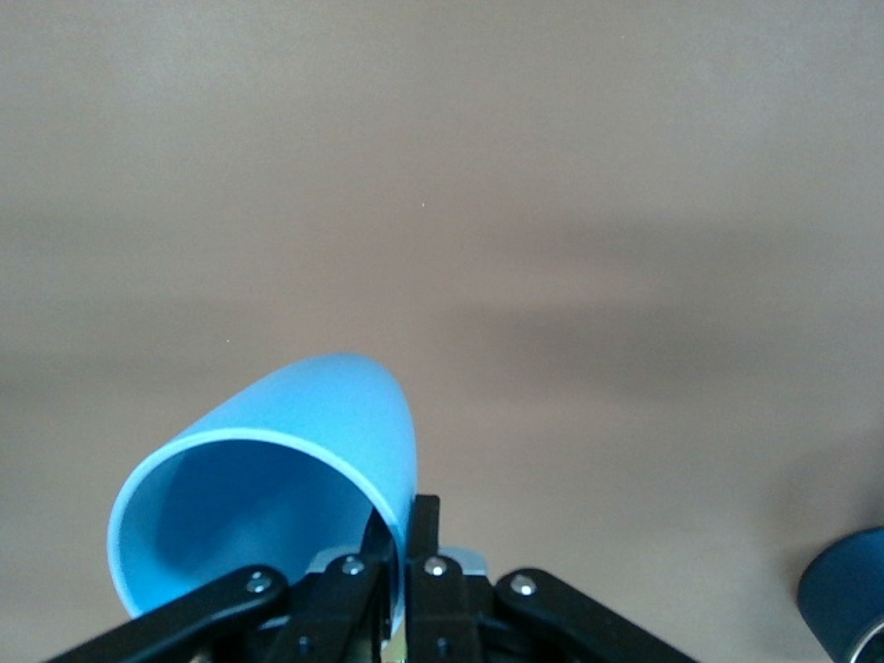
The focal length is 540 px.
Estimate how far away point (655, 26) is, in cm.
36.5
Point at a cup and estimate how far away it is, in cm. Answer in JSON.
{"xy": [274, 479], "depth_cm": 21.0}
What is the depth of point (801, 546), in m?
0.541
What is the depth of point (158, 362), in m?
0.460
